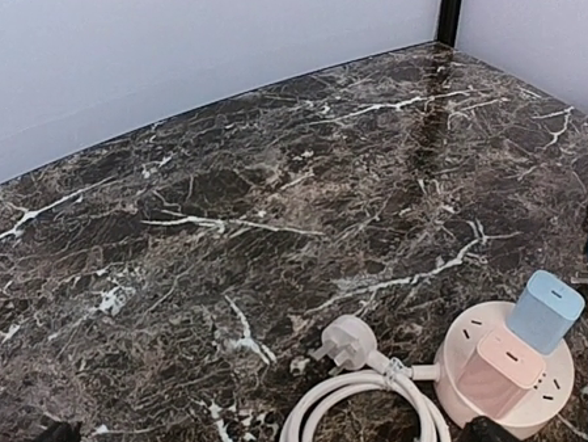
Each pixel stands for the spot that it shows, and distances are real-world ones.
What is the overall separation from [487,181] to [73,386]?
442 mm

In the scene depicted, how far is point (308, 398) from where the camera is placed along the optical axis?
0.268 m

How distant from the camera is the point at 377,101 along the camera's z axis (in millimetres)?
591

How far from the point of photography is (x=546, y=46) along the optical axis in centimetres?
67.6

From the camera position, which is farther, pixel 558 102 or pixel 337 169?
pixel 558 102

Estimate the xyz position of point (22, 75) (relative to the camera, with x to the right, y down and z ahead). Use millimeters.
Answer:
(-308, -166, 429)

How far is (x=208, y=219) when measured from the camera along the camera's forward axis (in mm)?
413

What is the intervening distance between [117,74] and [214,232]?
0.860 ft

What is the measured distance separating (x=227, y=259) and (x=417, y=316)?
0.163 metres

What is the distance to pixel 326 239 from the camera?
39.5cm

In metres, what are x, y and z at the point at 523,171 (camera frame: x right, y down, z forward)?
(0.270, -0.057, 0.480)

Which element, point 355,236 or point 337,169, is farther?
point 337,169

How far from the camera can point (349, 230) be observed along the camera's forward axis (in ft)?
1.328

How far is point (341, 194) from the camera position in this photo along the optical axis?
0.442 m

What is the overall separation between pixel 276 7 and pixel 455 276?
442 mm

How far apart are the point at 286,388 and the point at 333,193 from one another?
21.1 cm

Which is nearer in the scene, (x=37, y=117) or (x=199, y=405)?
(x=199, y=405)

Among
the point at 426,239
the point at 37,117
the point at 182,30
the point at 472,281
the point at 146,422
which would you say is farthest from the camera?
the point at 182,30

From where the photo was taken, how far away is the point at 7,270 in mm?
357

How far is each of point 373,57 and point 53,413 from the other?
681 millimetres

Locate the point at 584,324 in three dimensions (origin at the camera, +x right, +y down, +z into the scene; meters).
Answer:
(0.248, 0.088, 0.322)

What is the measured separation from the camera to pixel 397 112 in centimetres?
56.8

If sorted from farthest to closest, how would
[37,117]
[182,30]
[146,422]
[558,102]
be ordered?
[558,102]
[182,30]
[37,117]
[146,422]
